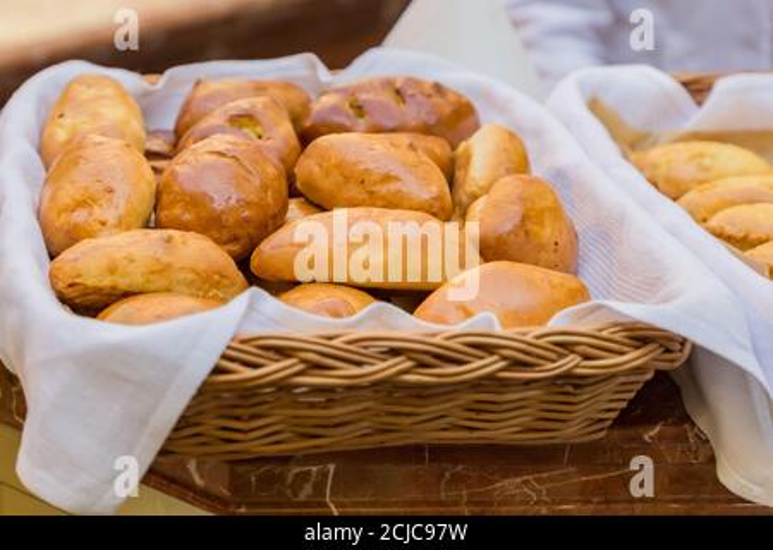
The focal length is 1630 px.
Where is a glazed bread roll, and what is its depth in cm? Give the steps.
Location: (365, 250)
Edges: (253, 253), (474, 250)
Size in the image = sqrt((474 - 253)^2 + (253 - 250)^2) = 221 px
Actual size: about 12.0 cm
Distance from the camera = focal length * actual size / size in the image = 1630 * 12.0 / 221 = 88.5 cm
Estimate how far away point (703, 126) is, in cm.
115.5
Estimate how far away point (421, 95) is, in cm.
104.2
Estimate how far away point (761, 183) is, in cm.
102.9
